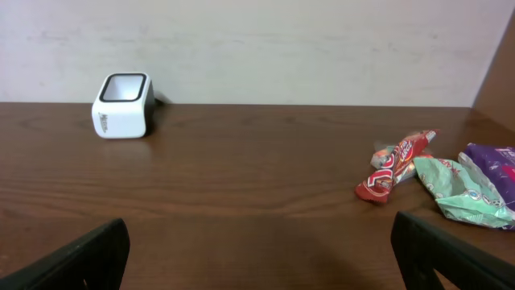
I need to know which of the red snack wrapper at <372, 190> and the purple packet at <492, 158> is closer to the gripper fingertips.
red snack wrapper
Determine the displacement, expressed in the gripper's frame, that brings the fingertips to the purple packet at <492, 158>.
32.4 centimetres right, 9.4 centimetres down, 24.5 centimetres forward
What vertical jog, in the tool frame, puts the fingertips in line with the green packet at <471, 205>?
11.6 centimetres down
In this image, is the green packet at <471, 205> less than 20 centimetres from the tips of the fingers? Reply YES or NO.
NO
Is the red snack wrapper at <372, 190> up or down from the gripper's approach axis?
down
